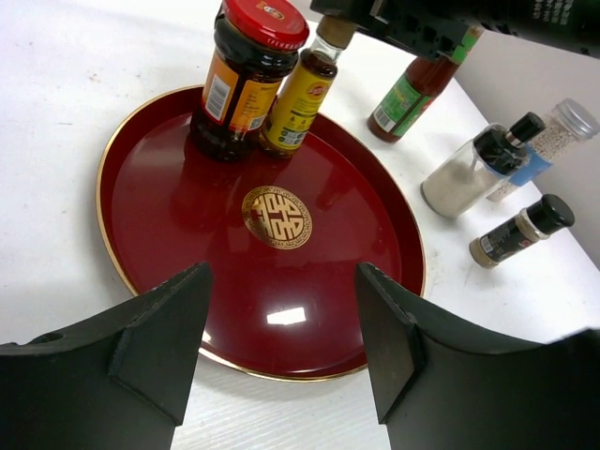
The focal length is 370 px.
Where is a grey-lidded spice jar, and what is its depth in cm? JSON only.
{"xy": [538, 220], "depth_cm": 38.0}
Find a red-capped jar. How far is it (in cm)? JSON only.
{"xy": [259, 35], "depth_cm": 24.6}
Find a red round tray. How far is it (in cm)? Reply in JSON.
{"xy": [284, 230], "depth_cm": 33.6}
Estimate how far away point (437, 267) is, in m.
0.41
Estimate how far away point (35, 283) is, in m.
0.23
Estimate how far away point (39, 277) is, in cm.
23.4
